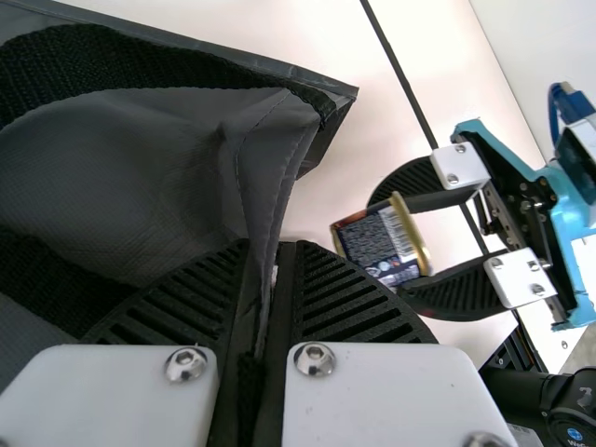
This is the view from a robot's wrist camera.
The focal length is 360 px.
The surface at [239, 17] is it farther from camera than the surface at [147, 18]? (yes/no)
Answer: Yes
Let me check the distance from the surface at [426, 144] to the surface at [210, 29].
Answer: 0.340 meters
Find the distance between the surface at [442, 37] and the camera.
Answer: 0.645 meters
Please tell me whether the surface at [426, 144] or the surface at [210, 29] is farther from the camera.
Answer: The surface at [426, 144]
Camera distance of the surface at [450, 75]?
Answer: 0.627 meters
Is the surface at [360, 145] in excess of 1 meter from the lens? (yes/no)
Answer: No
